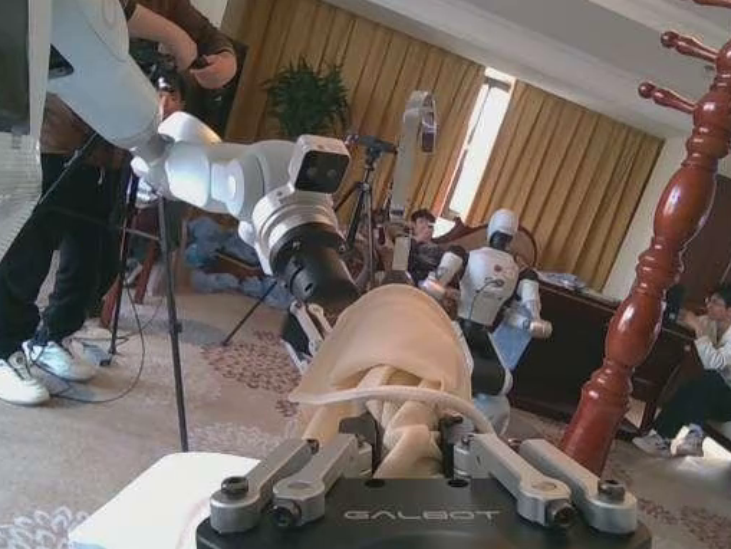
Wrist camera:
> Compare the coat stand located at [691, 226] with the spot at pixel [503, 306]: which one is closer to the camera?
The coat stand located at [691, 226], it seems.
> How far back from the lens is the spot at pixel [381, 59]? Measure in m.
Looks like 4.935 m.
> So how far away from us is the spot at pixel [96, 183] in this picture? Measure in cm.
It's 179.1 cm away.
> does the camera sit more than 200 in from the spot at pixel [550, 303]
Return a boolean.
false
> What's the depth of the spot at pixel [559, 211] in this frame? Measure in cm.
Its depth is about 541.3 cm.
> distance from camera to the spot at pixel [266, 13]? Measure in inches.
185.2 in or so.
